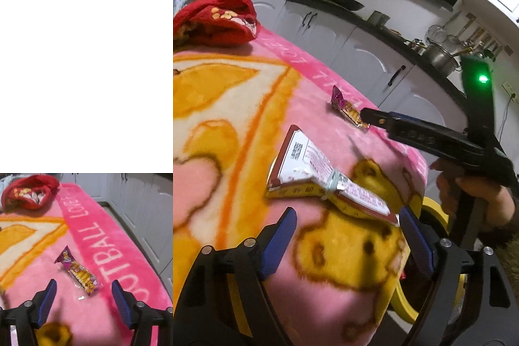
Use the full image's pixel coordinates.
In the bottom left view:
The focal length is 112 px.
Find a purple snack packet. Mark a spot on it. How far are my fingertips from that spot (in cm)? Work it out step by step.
Where the fingertips would meet: pixel (85, 284), depth ≈ 12.9 cm
Purple snack packet: pixel (80, 273), depth ≈ 16.1 cm
Forward = object depth − fingertip depth = 16.1 − 12.9 = 3.2 cm
Right of the fingertips ≈ -0.7 cm
Down from the fingertips ≈ -0.8 cm
Distance = √(forward² + right² + down²) = √(3.2² + (-0.7)² + (-0.8)²) = 3.4 cm
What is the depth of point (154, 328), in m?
0.106
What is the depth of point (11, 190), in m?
0.275
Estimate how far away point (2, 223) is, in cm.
29.4
